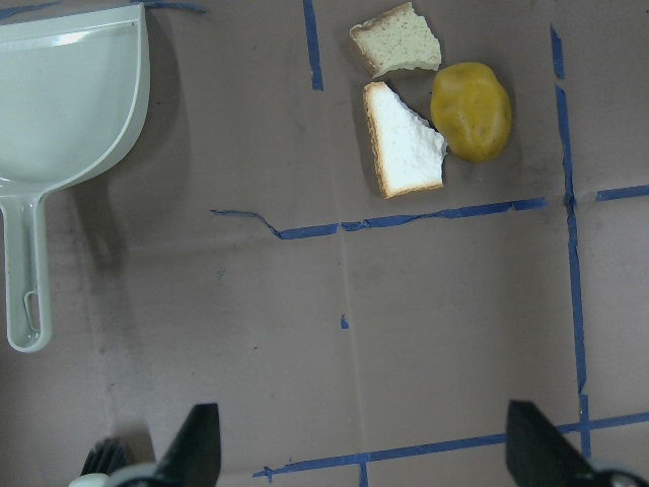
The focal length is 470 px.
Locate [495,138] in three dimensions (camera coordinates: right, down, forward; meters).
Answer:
(0.149, -0.093, 0.418)

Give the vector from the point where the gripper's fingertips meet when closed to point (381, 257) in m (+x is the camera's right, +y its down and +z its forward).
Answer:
(0.043, -0.044, 0.311)

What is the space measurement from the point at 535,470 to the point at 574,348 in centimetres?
41.7

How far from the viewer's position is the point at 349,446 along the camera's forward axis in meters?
0.487

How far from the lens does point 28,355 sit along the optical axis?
0.466m

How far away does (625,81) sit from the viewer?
0.465 m

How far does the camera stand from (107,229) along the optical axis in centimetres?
45.8

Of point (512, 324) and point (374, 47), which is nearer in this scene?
point (374, 47)

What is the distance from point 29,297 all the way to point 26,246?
0.043 meters

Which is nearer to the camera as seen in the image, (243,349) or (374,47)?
(374,47)

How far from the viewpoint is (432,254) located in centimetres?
47.3

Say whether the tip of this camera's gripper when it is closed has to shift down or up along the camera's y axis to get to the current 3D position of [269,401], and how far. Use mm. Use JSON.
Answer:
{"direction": "down", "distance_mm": 103}

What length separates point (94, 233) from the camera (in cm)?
45.8

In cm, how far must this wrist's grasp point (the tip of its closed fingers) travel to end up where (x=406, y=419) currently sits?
35.6

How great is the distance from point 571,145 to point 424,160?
0.153 metres

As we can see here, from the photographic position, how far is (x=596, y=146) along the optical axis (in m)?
0.470

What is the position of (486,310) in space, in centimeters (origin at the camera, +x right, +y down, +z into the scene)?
(16.2, 6.9, 48.0)

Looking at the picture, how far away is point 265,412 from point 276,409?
1.2 centimetres

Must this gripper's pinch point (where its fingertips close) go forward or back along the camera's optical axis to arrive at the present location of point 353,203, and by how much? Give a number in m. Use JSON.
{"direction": "forward", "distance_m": 0.305}

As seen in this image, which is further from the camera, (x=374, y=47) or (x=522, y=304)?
(x=522, y=304)

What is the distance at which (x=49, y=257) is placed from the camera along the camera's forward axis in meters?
0.458

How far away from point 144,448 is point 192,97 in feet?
1.161

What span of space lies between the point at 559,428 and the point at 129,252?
477 millimetres

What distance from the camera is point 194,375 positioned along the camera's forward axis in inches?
18.68

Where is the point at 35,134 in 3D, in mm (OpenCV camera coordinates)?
(-276, -104, 446)
